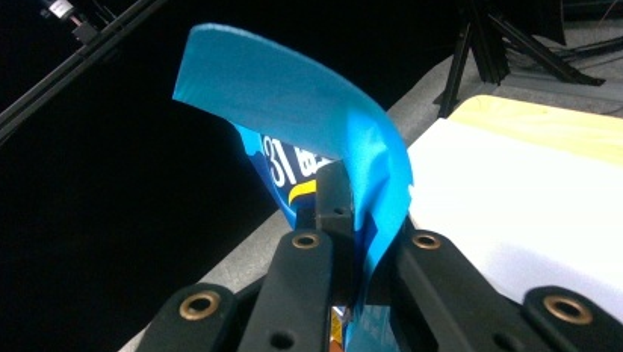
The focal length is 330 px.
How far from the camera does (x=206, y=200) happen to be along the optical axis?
3.825 ft

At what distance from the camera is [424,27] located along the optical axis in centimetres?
128.4

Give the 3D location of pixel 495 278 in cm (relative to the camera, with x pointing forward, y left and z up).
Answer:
(29.7, -16.7, -9.4)

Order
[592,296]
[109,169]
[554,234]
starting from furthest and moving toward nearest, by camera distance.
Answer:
[109,169], [554,234], [592,296]

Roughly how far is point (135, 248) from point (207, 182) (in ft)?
1.098

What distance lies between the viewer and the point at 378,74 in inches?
50.39

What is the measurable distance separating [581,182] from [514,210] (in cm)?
6.4

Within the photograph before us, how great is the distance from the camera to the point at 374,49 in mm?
1223

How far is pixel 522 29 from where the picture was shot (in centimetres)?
120.0

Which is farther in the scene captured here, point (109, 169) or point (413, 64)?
point (413, 64)

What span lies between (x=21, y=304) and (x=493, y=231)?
1331 millimetres

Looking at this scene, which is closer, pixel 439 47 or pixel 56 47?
pixel 56 47

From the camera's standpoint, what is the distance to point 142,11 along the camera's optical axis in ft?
2.697

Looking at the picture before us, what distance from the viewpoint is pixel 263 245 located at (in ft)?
4.354

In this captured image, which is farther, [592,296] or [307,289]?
[592,296]

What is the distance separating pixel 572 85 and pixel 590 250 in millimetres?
1196

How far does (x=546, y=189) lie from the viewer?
324 millimetres

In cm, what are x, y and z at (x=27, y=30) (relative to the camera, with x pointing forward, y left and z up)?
(78.5, 67.7, 34.7)

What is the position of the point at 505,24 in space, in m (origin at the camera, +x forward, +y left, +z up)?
(1.199, -0.719, 0.559)

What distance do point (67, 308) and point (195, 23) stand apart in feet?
3.337

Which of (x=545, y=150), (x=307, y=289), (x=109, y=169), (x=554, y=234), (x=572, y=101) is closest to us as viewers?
(x=307, y=289)

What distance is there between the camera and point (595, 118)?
36.6cm

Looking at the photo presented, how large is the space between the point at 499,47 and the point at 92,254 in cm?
166.8
